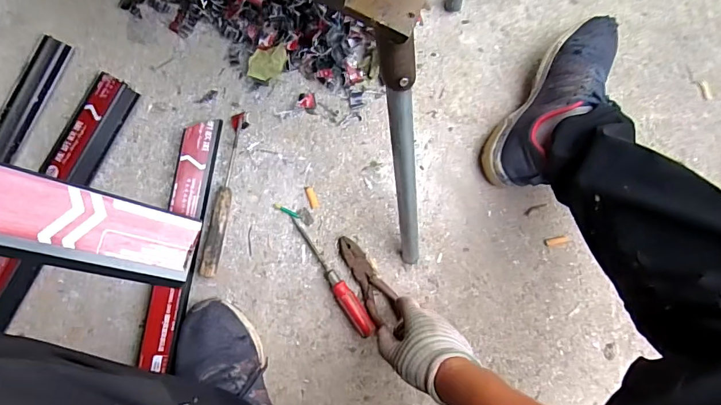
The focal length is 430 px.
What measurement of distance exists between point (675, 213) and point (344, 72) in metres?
0.46

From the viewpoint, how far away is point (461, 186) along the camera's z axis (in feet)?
2.21

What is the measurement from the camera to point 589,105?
0.58 m

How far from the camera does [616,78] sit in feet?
2.39

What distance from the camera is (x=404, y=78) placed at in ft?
1.27

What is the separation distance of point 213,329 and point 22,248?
36.5 centimetres

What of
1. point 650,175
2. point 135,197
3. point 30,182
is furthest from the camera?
point 135,197

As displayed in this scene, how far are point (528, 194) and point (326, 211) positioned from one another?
1.057 ft

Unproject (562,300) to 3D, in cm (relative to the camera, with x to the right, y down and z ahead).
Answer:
(31.7, 15.4, 68.0)

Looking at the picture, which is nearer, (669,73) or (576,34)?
(576,34)

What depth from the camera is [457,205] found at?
26.39 inches

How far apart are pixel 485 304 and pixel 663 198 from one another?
293 millimetres

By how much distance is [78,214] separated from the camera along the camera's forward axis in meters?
0.26

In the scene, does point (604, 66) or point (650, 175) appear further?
point (604, 66)

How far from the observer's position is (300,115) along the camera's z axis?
2.121 feet

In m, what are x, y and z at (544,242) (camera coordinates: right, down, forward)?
(0.291, 0.063, 0.683)

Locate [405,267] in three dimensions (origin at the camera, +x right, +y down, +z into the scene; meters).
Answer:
(0.068, 0.097, 0.650)

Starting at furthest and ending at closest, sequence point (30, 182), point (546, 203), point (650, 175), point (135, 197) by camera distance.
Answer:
point (546, 203), point (135, 197), point (650, 175), point (30, 182)

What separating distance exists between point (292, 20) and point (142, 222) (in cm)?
46.5

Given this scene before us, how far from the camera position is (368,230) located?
0.65 meters

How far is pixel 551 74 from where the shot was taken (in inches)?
25.09

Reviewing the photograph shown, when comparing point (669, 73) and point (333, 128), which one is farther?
point (669, 73)

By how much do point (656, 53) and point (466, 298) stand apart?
0.54 m
